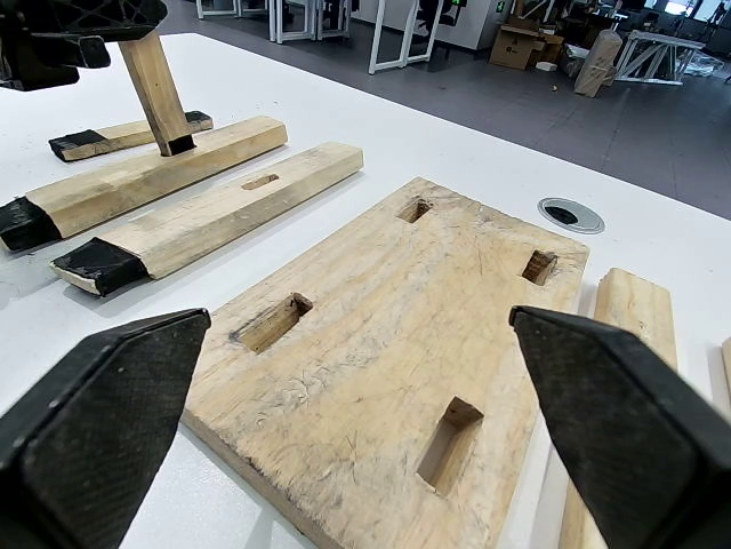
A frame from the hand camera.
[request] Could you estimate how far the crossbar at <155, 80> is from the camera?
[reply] Approximately 9.0 in
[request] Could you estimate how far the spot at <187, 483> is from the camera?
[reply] Approximately 5.1 in
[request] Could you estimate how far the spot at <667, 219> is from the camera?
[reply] Approximately 13.2 in
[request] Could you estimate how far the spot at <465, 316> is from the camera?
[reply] Approximately 6.9 in
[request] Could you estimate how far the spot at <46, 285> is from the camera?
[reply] Approximately 7.3 in
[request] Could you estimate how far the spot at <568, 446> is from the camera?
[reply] Approximately 2.8 in
